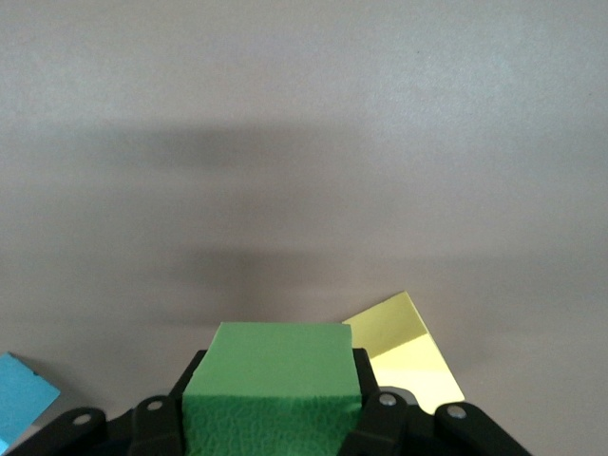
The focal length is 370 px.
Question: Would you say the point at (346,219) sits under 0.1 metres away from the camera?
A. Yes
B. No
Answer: B. No

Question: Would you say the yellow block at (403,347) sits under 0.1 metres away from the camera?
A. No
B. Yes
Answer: A. No

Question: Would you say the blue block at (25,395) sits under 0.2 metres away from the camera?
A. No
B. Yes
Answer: A. No

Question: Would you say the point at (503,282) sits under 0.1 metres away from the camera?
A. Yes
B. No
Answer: B. No

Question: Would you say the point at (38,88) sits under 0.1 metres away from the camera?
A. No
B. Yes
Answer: A. No

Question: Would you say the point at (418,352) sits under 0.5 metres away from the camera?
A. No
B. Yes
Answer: B. Yes

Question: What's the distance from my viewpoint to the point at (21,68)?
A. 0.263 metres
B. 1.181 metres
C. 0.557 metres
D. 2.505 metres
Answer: A. 0.263 metres

